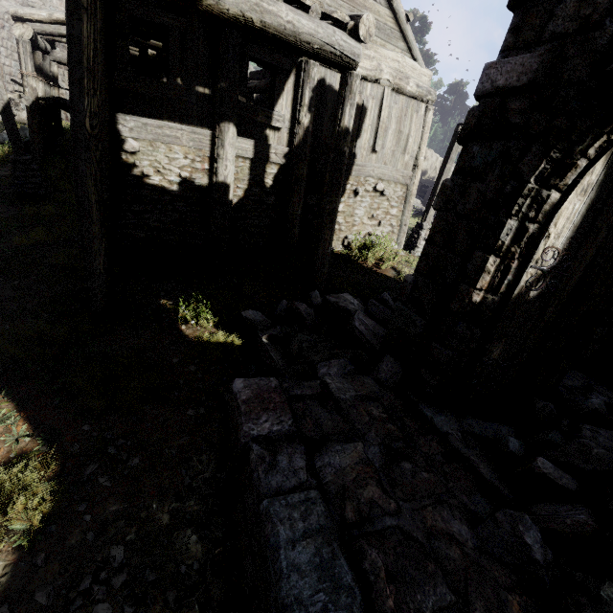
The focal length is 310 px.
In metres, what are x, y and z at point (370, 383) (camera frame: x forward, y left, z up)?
(4.17, -0.87, -1.05)

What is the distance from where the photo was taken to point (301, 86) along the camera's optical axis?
763 cm

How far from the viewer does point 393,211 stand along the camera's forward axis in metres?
11.1

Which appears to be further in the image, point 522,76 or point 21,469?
point 21,469

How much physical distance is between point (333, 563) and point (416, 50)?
11.9m

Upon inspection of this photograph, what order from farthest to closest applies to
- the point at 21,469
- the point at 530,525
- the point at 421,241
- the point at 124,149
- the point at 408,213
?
the point at 421,241
the point at 408,213
the point at 124,149
the point at 21,469
the point at 530,525

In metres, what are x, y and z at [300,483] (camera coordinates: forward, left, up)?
(2.57, 0.05, -1.48)

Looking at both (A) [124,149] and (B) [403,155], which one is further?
(B) [403,155]

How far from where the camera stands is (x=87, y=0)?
3.97 m

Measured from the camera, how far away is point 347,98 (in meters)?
6.29

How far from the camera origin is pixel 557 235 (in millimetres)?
3039

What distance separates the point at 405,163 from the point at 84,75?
9.18 metres

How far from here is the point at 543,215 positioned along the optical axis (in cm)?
300

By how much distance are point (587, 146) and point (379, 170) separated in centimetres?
800

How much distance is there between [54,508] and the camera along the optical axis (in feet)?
9.54

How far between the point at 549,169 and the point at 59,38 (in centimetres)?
2137

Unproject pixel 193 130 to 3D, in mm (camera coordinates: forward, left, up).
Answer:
(6953, 2553, 3987)

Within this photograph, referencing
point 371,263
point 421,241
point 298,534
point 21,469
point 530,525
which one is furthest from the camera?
point 421,241

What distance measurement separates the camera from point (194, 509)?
10.5ft

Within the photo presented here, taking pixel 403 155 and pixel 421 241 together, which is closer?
pixel 403 155

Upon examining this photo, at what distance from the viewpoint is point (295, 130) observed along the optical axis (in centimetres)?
800

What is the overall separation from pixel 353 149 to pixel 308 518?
377 inches

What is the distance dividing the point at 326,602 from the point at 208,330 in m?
4.60
